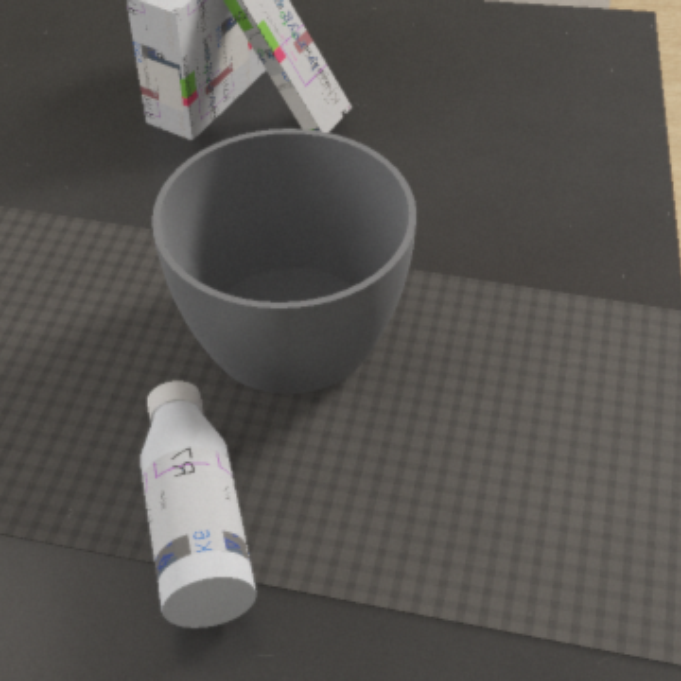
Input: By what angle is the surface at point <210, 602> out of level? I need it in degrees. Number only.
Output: 90
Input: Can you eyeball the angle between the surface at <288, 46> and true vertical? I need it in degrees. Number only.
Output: 35
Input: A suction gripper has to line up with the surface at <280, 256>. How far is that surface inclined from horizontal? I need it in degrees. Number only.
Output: 68
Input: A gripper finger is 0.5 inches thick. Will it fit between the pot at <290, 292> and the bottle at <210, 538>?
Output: Yes.
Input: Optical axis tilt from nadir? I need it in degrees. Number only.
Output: 41
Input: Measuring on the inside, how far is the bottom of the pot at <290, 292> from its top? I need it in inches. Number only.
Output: 3.7
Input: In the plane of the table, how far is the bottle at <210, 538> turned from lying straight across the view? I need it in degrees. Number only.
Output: 77
